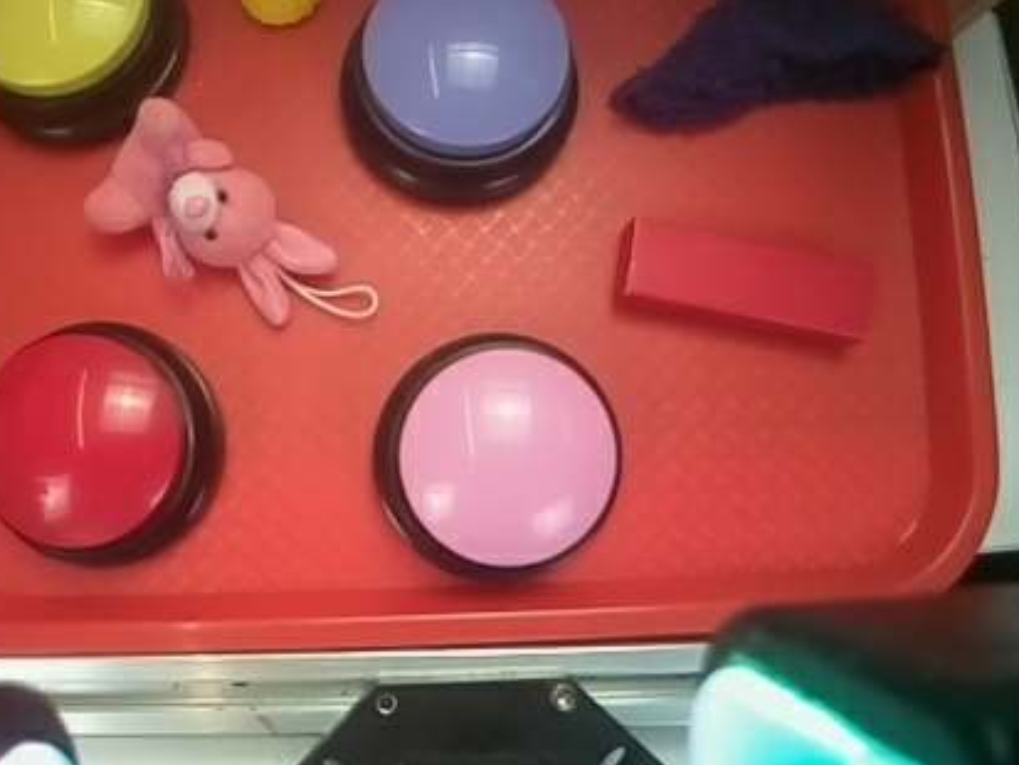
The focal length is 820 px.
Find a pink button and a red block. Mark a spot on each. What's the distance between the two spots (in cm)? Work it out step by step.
Pink button: at (497, 455), depth: about 27.3 cm
Red block: at (746, 280), depth: about 29.6 cm
Difference across the image: about 11.5 cm
Depth difference = 29.6 - 27.3 = 2.3 cm
Straight-line distance = sqrt(difference across the image^2 + depth difference^2) = sqrt(11.5^2 + 2.3^2) = 11.7 cm
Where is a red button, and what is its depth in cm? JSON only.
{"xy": [90, 440], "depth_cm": 26.7}
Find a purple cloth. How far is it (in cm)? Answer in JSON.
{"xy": [780, 35], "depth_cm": 30.0}
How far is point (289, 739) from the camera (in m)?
0.299
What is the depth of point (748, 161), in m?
0.310
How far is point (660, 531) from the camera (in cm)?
30.2
